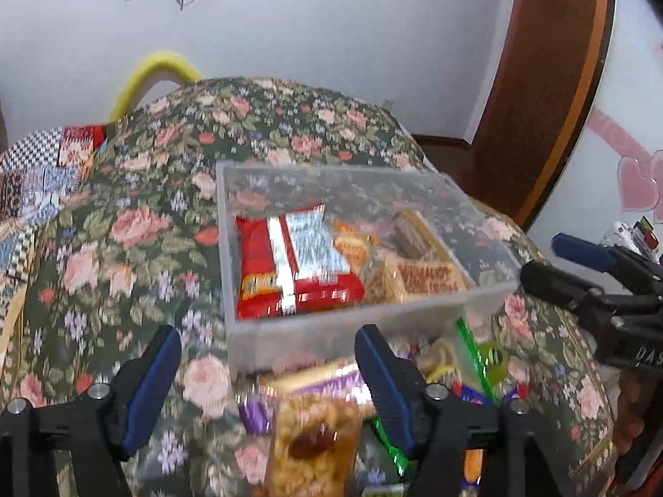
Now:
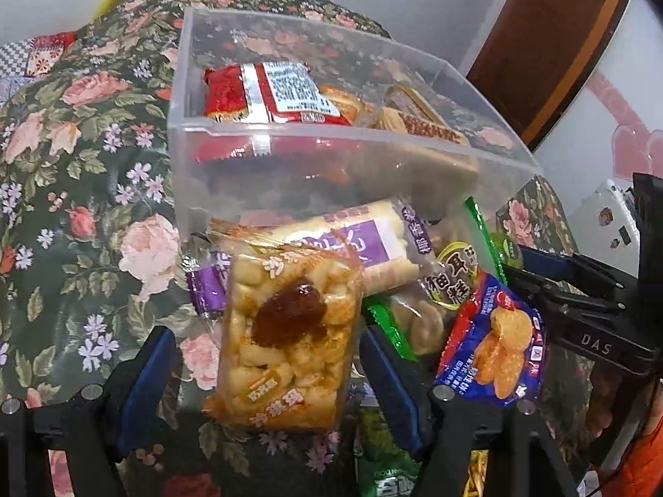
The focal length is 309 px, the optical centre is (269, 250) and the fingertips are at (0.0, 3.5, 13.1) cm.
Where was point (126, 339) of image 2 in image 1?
[193, 450]
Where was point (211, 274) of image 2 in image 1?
[257, 408]
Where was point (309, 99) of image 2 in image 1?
[325, 261]
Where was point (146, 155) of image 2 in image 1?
[196, 305]
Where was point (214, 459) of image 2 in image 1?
out of view
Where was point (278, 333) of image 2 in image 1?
[305, 453]
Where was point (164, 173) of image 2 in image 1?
[212, 320]
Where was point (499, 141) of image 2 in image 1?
[489, 258]
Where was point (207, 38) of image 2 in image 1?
[235, 184]
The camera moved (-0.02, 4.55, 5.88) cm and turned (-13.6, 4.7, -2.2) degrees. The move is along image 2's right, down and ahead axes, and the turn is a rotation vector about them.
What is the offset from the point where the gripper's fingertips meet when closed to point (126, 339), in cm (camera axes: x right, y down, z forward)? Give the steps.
In image 1: (193, 450)
Lens distortion: significant, but it mostly cancels in the depth
Corrected for the turn = (193, 450) rotated by (13.6, -4.7, 2.2) degrees = (170, 358)
Shift in x = 170 − 126 = 44 px
Pixels from centre = 170 − 269 = -99 px
Depth = (focal length × move right − pixels from centre × move ahead) / shift = (309 × (-0.02) − (-99) × 5.88) / 44 = (-6.18 − (-582.12)) / 44 = 575.94 / 44 = 13.1 cm
Right of the camera ≈ -6.8 cm
Down from the camera ≈ 4.2 cm
From the fingertips = (right, down, depth) − fingertips = (-6.8, 4.2, 13.1) − (0.0, 3.5, 13.1) = (-6.8, 0.7, 0.0) cm
Between the fingers? no
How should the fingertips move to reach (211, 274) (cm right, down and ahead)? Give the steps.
In image 1: (257, 408)
Lens distortion: too large to triangulate
Estimated depth ≈ 14.4 cm
Right of the camera = (x − centre x) × depth / focal length = (211 − 269) × 14.4 / 309 = -2.7 cm
Down from the camera = (y − centre y) × depth / focal length = (274 − 250) × 14.4 / 309 = 1.1 cm
From the fingertips = (right, down, depth) − fingertips = (-2.7, 1.1, 14.4) − (0.0, 3.5, 13.1) = (-2.7, -2.4, 1.3) cm
Between the fingers? no
